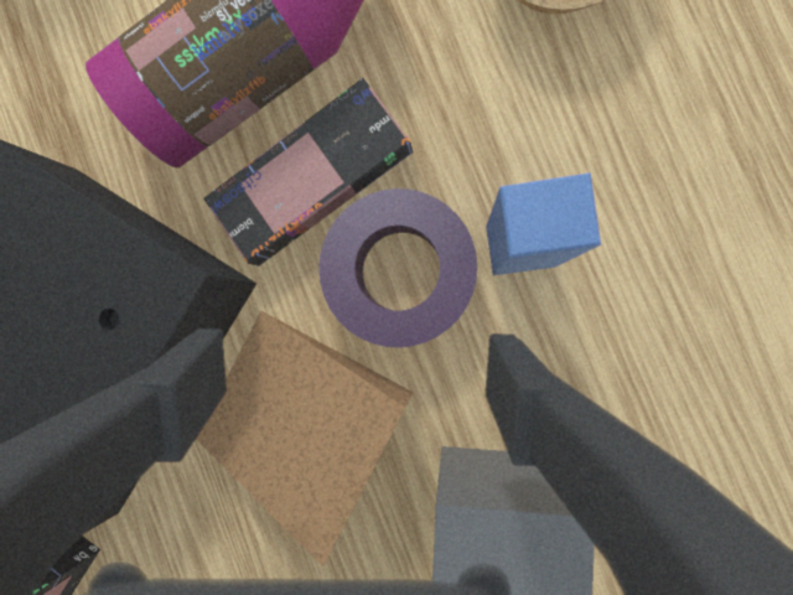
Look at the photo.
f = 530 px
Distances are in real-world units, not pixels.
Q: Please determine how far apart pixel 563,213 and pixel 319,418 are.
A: 0.112m
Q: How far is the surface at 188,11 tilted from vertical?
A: 83°
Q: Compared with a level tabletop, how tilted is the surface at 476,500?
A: 90°
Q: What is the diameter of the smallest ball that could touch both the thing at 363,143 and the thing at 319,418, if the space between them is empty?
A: 0.018m
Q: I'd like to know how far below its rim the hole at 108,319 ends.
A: 0.006m
